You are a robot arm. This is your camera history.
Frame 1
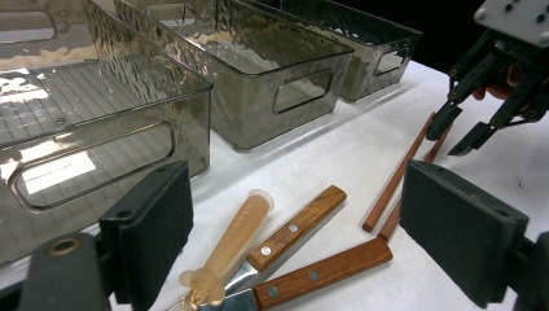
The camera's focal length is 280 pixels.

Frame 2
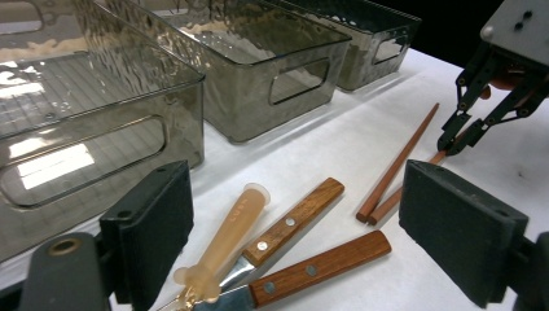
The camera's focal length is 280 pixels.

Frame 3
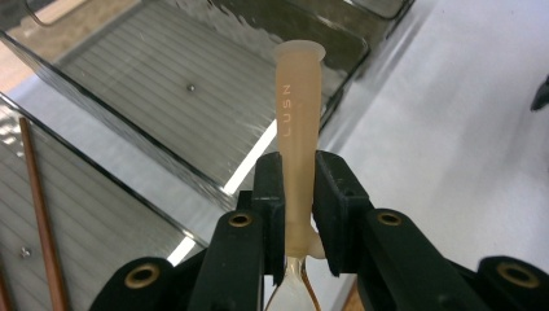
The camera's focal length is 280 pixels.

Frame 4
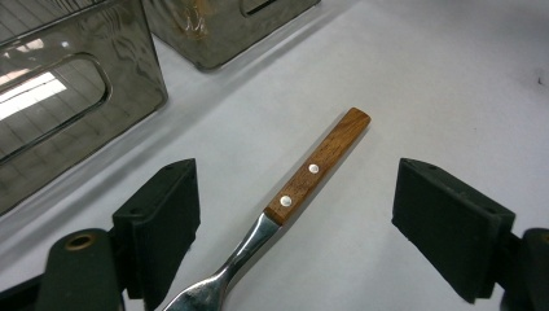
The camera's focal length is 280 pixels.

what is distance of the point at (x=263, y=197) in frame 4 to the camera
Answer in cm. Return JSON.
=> {"estimate_cm": 16.1}
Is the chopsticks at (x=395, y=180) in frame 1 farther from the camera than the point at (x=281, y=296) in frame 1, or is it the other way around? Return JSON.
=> {"estimate": "chopsticks at (x=395, y=180) in frame 1"}
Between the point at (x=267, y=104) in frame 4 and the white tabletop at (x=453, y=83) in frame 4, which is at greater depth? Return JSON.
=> {"estimate": "white tabletop at (x=453, y=83) in frame 4"}
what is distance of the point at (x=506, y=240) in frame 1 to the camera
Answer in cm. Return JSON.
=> {"estimate_cm": 6.1}
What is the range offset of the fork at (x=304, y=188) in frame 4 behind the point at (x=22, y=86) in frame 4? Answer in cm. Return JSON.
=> {"estimate_cm": 4.5}
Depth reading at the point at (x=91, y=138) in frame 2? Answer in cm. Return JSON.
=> {"estimate_cm": 14.7}
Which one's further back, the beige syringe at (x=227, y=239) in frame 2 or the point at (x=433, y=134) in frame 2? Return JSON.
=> {"estimate": "point at (x=433, y=134) in frame 2"}
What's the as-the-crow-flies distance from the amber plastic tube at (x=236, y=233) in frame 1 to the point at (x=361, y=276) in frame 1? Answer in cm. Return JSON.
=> {"estimate_cm": 8.6}
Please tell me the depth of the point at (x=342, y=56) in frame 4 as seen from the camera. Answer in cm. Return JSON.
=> {"estimate_cm": 23.2}
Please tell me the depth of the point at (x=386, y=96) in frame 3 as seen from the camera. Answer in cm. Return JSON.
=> {"estimate_cm": 28.6}
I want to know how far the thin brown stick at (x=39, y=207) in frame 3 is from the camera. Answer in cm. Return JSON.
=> {"estimate_cm": 21.3}
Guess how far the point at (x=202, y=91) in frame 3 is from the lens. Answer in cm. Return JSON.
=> {"estimate_cm": 27.1}
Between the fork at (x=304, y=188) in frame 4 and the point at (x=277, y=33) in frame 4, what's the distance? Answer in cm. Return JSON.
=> {"estimate_cm": 14.8}
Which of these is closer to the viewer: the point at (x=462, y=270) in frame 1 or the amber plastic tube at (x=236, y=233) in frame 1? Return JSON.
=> {"estimate": "point at (x=462, y=270) in frame 1"}
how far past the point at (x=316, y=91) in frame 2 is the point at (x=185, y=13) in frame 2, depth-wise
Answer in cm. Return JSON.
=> {"estimate_cm": 12.2}
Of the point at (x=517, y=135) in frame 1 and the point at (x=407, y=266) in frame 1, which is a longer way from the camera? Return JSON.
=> {"estimate": "point at (x=517, y=135) in frame 1"}
